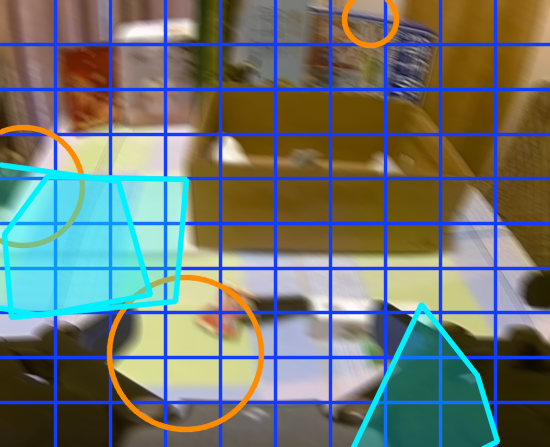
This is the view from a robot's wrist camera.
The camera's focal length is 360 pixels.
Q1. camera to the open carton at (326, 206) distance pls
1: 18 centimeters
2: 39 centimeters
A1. 2

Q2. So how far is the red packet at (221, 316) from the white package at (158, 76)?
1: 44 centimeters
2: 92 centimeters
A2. 1

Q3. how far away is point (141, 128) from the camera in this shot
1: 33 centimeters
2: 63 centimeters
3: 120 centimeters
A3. 2

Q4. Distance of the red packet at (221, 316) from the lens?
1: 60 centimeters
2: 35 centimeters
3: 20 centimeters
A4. 2

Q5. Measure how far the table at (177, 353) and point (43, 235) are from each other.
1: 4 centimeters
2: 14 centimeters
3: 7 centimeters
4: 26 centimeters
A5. 4

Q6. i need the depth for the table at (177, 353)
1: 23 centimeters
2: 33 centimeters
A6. 2

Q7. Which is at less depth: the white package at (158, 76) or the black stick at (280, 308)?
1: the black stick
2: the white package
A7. 1

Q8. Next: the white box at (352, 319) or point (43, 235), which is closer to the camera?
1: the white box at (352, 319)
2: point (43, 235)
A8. 1

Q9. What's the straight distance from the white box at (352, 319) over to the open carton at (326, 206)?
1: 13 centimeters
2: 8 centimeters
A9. 1

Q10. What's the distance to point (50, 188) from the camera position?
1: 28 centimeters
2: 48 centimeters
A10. 2

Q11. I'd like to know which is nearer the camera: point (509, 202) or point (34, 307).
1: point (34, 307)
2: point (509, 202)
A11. 1

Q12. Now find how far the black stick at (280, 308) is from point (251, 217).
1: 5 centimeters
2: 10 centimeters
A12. 2

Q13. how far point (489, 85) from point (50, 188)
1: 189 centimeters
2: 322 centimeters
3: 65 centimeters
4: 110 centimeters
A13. 4

